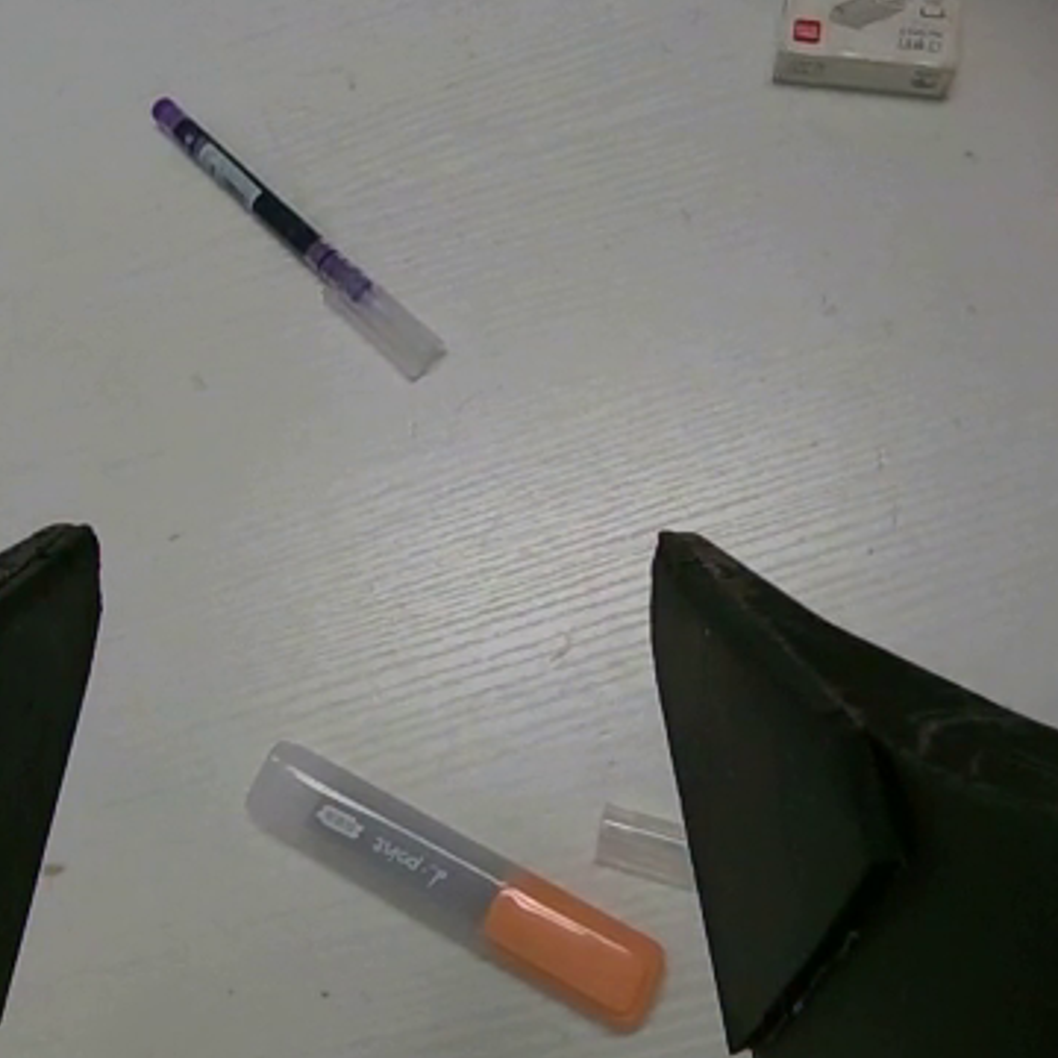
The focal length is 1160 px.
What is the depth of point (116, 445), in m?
0.374
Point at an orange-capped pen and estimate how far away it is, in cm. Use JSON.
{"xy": [310, 803], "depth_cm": 32.5}
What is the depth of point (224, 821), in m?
0.328
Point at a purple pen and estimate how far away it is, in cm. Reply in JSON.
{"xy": [368, 310], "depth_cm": 37.5}
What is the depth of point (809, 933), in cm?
8.8
